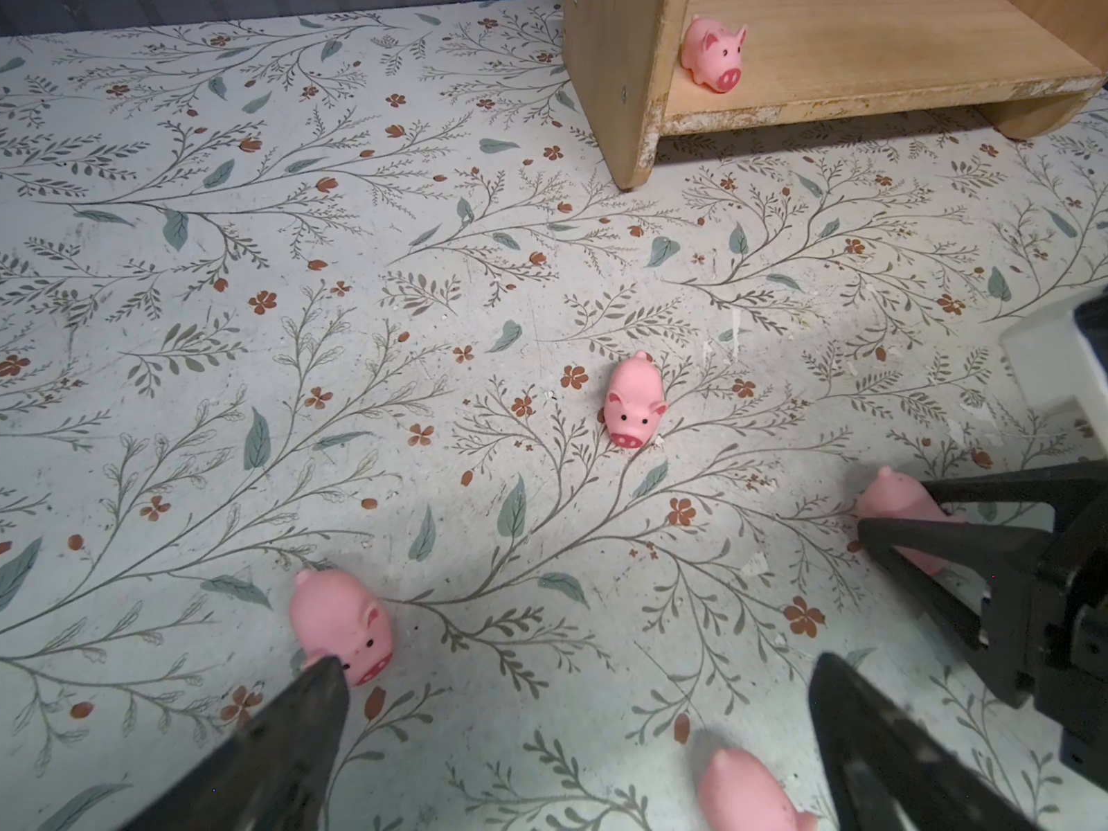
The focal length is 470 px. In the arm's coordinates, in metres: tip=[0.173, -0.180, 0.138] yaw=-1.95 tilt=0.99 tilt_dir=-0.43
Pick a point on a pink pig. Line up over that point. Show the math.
Pink pig: pixel (338, 615)
Going straight down, the gripper lands at: (552, 697)
Error right in the image ≈ -0.088 m
Error up in the image ≈ 0.027 m
Image right, in the arm's axes = (cos(yaw), sin(yaw)) = (cos(-1.95), sin(-1.95)) = (-0.370, -0.929)
Image up, in the arm's axes = (-sin(yaw), cos(yaw)) = (0.929, -0.370)
Move = error right · image right + error up · image up = -0.088 · (-0.370, -0.929) + 0.027 · (0.929, -0.370) = (0.058, 0.072) m
Goal = tip + move = (0.173, -0.180) + (0.058, 0.072) = (0.231, -0.108) m
Distance to move = √(0.058² + 0.072²) = 0.092 m
Lined up before the move (within 0.02 m)? 0.092 ≥ 0.02, so no
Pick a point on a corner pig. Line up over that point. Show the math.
Corner pig: pixel (712, 50)
Going straight down, the gripper lands at: (552, 697)
Error right in the image ≈ 0.092 m
Error up in the image ≈ 0.333 m
Image right, in the arm's axes = (cos(yaw), sin(yaw)) = (cos(-1.95), sin(-1.95)) = (-0.370, -0.929)
Image up, in the arm's axes = (-sin(yaw), cos(yaw)) = (0.929, -0.370)
Move = error right · image right + error up · image up = 0.092 · (-0.370, -0.929) + 0.333 · (0.929, -0.370) = (0.275, -0.209) m
Goal = tip + move = (0.173, -0.180) + (0.275, -0.209) = (0.448, -0.389) m
Distance to move = √(0.275² + (-0.209)²) = 0.345 m
Lined up before the move (within 0.02 m)? 0.345 ≥ 0.02, so no
